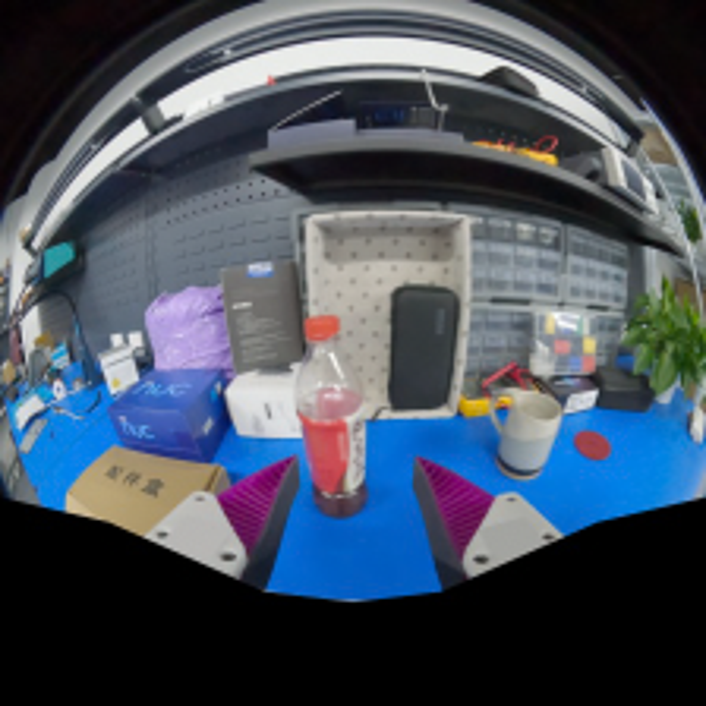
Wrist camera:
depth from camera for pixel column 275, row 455 around 40.0cm
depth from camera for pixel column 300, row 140 around 37.2cm
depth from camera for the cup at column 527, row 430 around 27.8cm
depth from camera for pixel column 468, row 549 around 6.1cm
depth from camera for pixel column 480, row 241 around 44.3cm
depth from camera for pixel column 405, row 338 around 42.8cm
